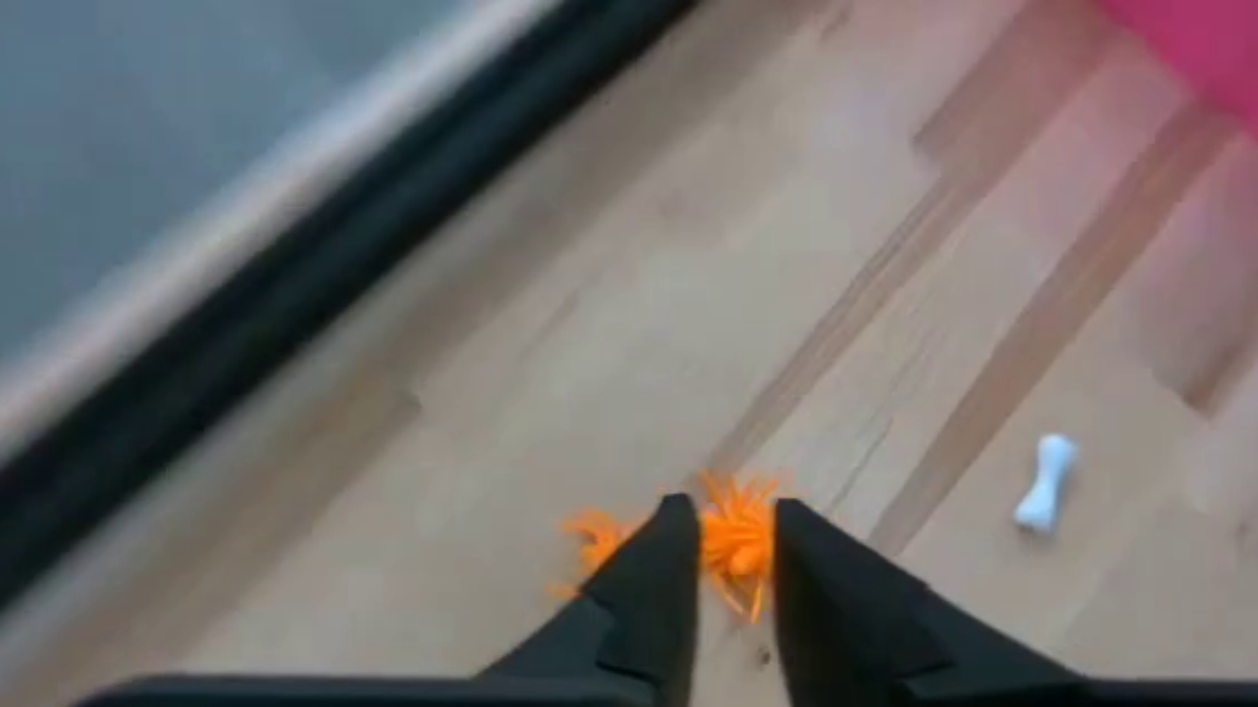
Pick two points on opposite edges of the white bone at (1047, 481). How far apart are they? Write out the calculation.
True span ≈ 2.6 cm
Edge pixels: (1032, 528), (1062, 436)
Span in the image = √((1062 − 1032)² + (528 − 436)²) = 97 px
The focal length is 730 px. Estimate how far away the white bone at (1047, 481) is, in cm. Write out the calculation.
Depth = focal length × true span / span in the image = 730 × 2.6 / 97 = 19.6 cm
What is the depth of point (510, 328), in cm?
18.4
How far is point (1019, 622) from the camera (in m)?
0.181
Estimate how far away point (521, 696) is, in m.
0.035
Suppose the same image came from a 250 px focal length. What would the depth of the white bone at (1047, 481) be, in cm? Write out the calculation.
Depth = focal length × true span / span in the image = 250 × 2.6 / 97 = 6.7 cm
